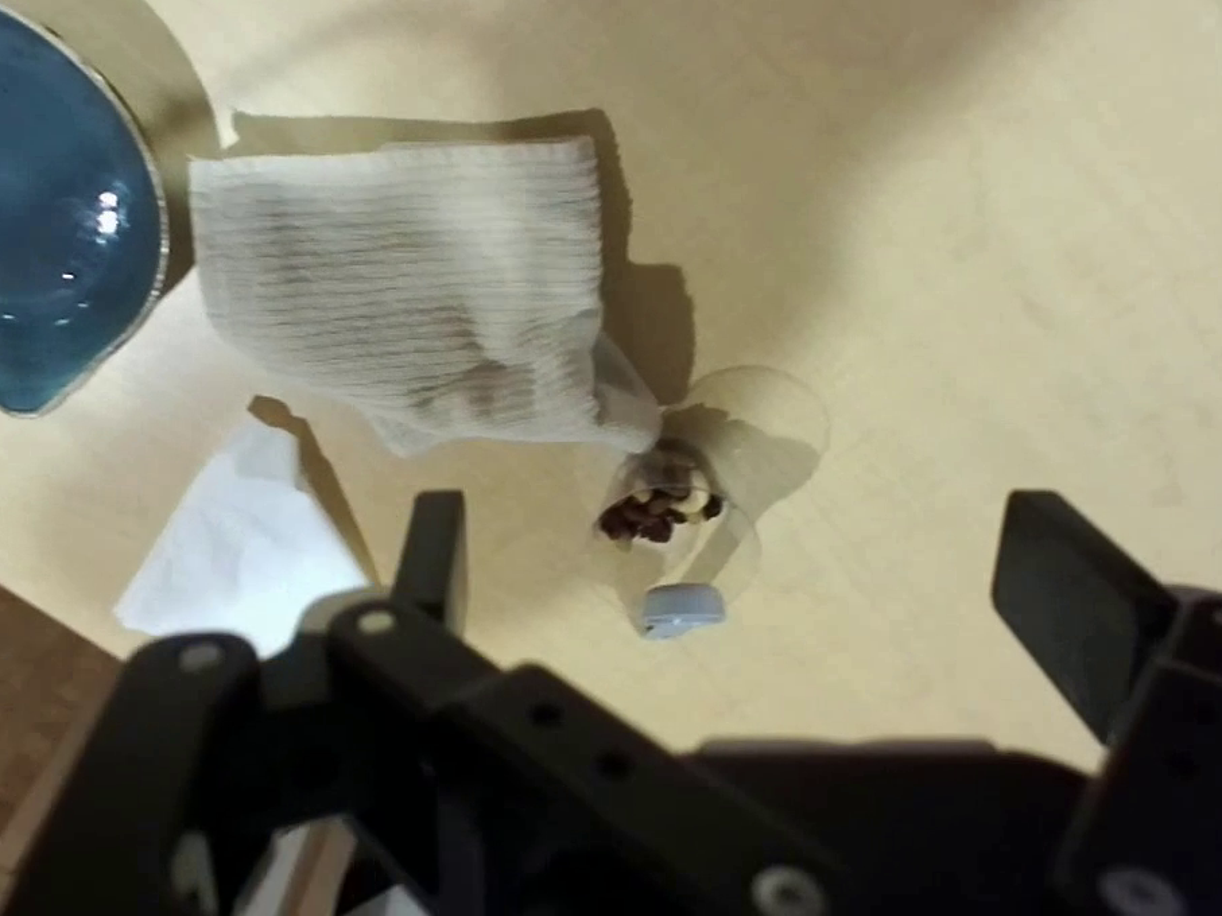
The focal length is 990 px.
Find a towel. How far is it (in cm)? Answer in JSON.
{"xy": [400, 260], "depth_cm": 45.1}
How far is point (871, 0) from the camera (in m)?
0.407
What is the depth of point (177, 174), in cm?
46.2
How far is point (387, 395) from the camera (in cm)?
46.3
